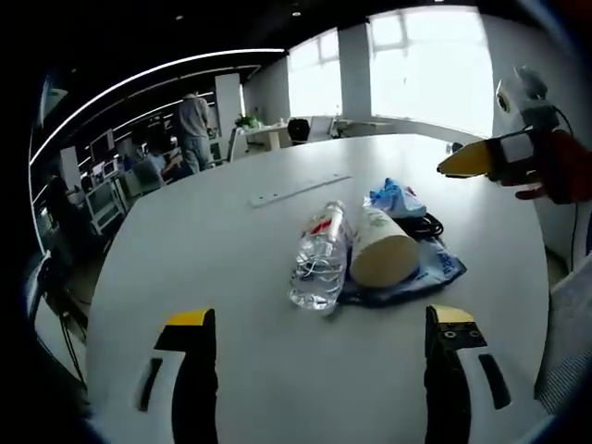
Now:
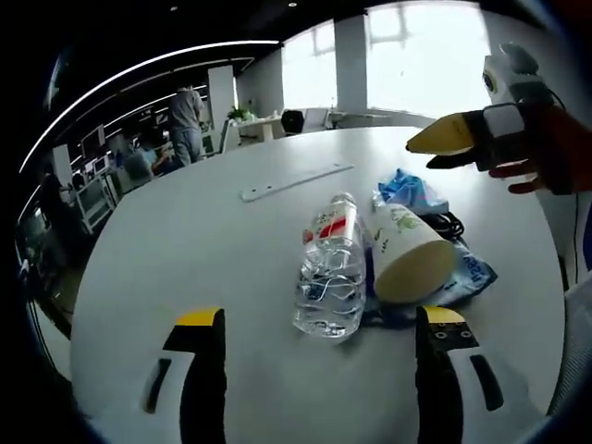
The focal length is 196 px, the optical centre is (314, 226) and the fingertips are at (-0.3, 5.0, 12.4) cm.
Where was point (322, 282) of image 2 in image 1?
[312, 268]
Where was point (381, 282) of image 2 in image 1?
[354, 270]
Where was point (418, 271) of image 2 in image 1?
[383, 262]
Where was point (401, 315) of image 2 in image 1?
[377, 298]
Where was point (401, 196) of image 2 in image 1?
[383, 202]
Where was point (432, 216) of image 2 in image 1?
[415, 219]
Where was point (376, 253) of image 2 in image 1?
[353, 248]
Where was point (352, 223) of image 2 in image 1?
[337, 224]
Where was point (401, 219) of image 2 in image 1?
[374, 220]
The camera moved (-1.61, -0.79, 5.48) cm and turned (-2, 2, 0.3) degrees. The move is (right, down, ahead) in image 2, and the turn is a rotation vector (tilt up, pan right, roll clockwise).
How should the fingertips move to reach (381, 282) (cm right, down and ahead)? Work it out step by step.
Same point in image 1: (354, 270)
Lens distortion: too large to triangulate
Estimated depth ≈ 13.9 cm
Right of the camera ≈ 5.1 cm
Down from the camera ≈ 4.2 cm
Offset = (right, down, depth) - fingertips = (5.1, 4.2, 13.9) - (-0.3, 5.0, 12.4) = (5.4, -0.8, 1.5) cm
Between the fingers? no
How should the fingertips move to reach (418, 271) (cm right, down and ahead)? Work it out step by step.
Same point in image 1: (383, 262)
Lens distortion: too large to triangulate
Estimated depth ≈ 13.1 cm
Right of the camera ≈ 7.9 cm
Down from the camera ≈ 3.4 cm
Offset = (right, down, depth) - fingertips = (7.9, 3.4, 13.1) - (-0.3, 5.0, 12.4) = (8.2, -1.6, 0.7) cm
Between the fingers? no
